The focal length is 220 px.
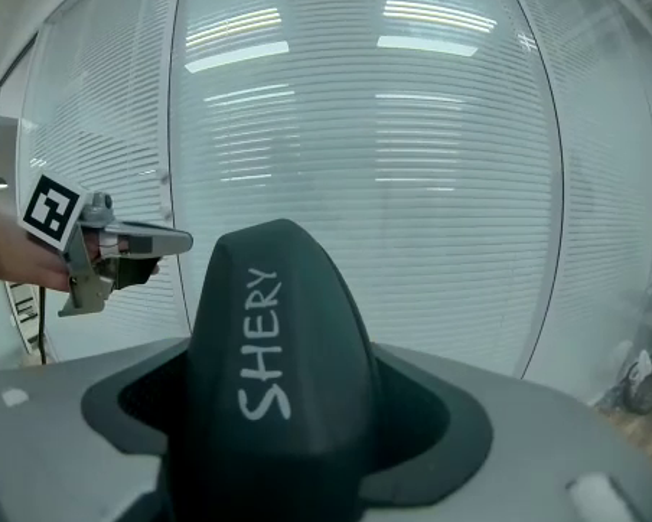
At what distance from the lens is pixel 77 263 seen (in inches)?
5.25

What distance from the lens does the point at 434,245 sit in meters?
0.506

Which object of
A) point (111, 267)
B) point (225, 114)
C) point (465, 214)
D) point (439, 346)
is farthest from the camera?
point (439, 346)

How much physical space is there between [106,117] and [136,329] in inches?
28.73

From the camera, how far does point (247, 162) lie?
446 mm

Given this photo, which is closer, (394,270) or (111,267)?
(111,267)

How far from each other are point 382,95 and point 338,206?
276 millimetres

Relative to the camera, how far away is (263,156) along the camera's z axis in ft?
1.459

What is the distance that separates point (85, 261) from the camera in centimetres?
14.0

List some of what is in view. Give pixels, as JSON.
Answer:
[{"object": "case", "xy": [274, 362]}]

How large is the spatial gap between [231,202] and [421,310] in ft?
1.767

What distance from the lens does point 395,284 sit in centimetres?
52.8

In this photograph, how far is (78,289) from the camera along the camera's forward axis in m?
0.146

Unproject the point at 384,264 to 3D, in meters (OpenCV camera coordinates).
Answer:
(0.136, 0.009, 0.515)

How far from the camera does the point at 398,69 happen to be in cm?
39.9

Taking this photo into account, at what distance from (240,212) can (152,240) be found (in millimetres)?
300

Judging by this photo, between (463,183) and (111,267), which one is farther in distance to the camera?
(463,183)

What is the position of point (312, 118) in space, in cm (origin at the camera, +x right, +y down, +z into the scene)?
(-2.0, -31.3, 42.6)
